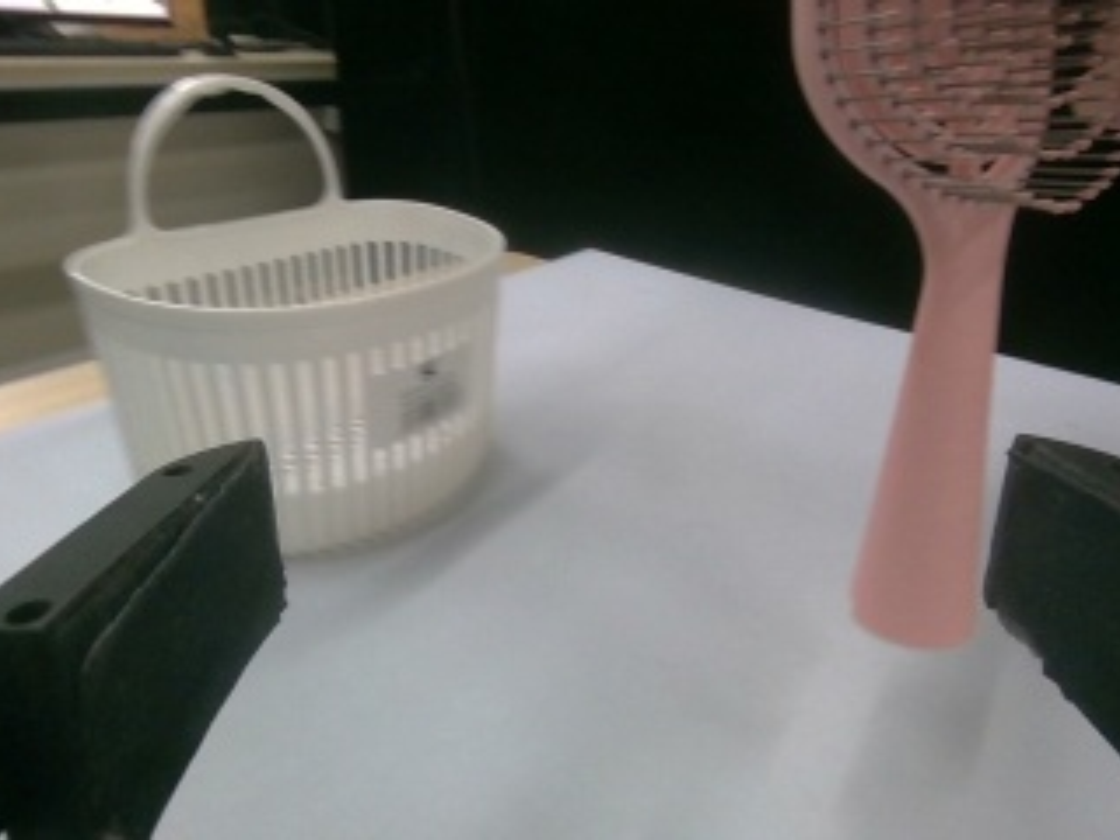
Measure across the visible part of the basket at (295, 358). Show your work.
True span ≈ 15.6 cm
Edges: (122, 237), (488, 429)
Span in pixels = √((488 − 122)² + (429 − 237)²) = 413 px
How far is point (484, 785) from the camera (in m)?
0.205
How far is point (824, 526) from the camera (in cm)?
32.0
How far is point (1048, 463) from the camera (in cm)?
8.3
